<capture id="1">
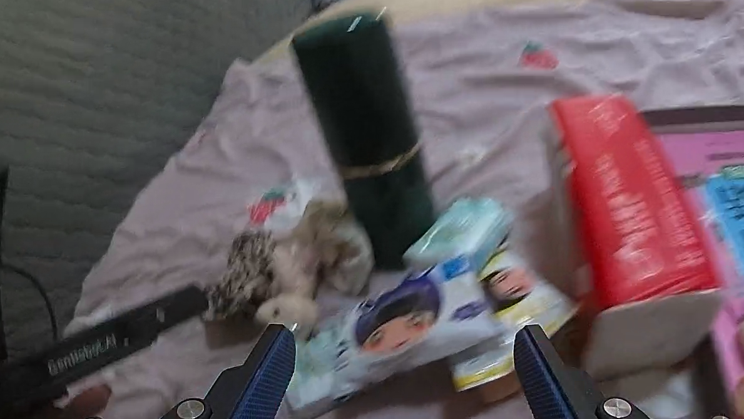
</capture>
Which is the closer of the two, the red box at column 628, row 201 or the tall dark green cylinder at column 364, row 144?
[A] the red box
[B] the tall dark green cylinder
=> [A]
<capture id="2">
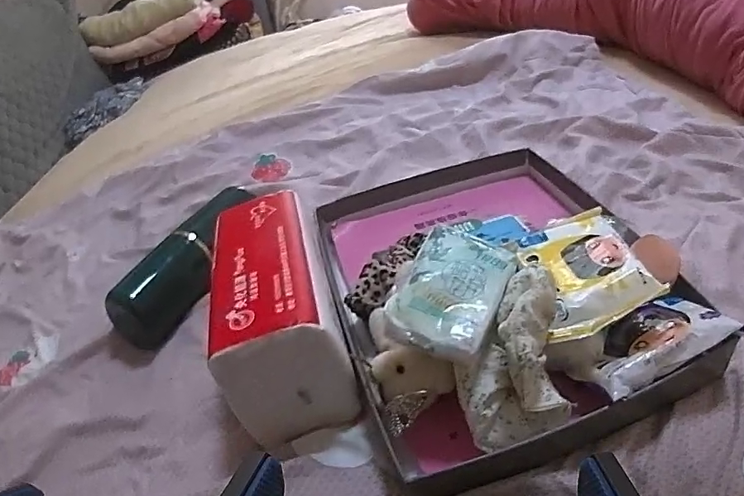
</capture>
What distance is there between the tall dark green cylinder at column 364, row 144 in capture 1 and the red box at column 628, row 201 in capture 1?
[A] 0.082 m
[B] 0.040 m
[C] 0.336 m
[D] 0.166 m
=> [D]
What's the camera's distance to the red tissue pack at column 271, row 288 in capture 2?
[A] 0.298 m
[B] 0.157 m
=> [A]
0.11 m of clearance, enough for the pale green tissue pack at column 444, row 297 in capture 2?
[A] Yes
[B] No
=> [A]
